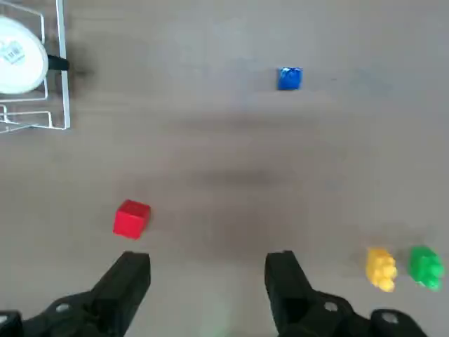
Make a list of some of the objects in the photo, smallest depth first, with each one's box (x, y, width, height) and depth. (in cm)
- blue cube: [278, 67, 24, 24], 41.4 cm
- white wire rack: [0, 0, 70, 133], 47.2 cm
- red cube: [114, 199, 37, 40], 48.0 cm

